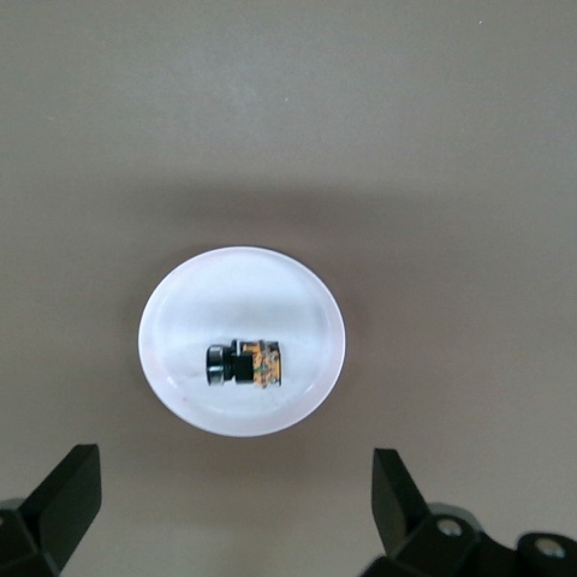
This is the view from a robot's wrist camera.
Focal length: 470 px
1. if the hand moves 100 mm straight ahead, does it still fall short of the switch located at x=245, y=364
yep
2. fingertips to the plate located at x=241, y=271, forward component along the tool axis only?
257 mm
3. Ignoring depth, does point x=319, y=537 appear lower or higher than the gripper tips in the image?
lower
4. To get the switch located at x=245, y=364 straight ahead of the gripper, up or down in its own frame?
down
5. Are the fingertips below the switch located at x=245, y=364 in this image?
yep
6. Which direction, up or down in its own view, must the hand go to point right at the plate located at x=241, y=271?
up
